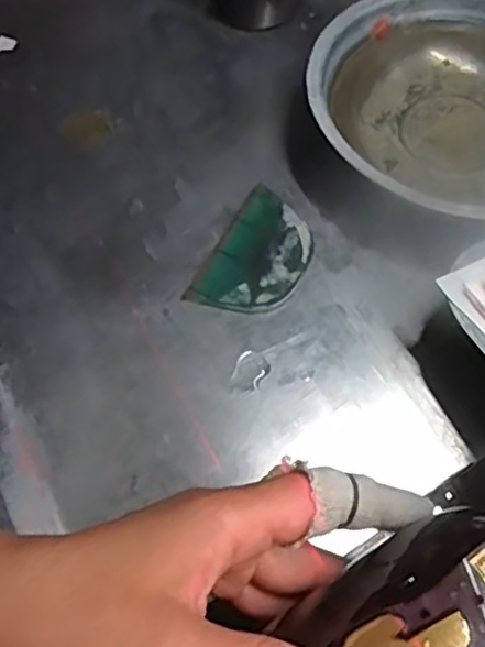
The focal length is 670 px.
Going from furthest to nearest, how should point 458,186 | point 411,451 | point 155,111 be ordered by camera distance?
point 155,111
point 458,186
point 411,451

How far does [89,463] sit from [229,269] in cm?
14.0

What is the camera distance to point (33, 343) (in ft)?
1.322

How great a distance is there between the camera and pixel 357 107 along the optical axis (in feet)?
1.528

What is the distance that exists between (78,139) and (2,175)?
0.059 metres

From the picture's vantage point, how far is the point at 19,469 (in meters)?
0.364

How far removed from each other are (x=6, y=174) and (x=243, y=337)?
8.09 inches

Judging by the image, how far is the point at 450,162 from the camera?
0.453m

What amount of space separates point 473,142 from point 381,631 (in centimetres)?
35.0

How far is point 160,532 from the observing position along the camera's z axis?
8.92 inches

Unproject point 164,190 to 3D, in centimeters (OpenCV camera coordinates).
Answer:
(-5.4, -9.1, 45.2)

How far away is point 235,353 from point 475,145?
0.227 m

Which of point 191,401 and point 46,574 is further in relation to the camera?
point 191,401

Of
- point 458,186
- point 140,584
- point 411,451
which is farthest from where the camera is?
point 458,186

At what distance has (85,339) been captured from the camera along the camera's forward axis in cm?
40.4

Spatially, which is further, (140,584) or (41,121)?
(41,121)

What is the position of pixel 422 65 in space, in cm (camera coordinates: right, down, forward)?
(13.5, -19.3, 48.1)

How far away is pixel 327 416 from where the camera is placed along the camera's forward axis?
38.2 cm

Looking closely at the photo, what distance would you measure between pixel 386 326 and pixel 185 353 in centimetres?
12.3

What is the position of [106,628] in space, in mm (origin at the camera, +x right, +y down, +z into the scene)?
(-39, 86, 200)

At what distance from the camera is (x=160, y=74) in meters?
0.505

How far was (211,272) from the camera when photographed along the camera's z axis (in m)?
0.417
